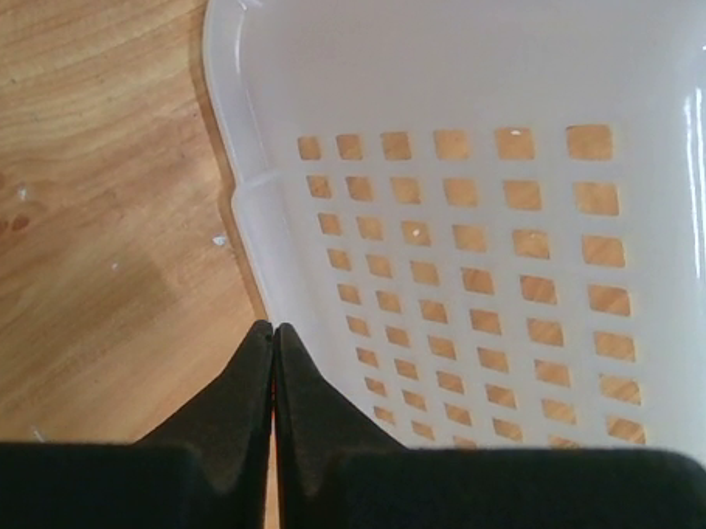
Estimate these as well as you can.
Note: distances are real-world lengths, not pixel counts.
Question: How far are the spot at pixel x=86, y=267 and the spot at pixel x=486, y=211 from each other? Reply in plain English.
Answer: 9.4 centimetres or so.

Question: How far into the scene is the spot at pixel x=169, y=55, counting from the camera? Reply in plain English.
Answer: Depth: 15.7 centimetres.

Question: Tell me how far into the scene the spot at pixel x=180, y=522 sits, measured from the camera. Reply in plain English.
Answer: Somewhere near 3.5 centimetres.

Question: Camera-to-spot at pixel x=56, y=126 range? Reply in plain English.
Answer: Maybe 14.7 centimetres.

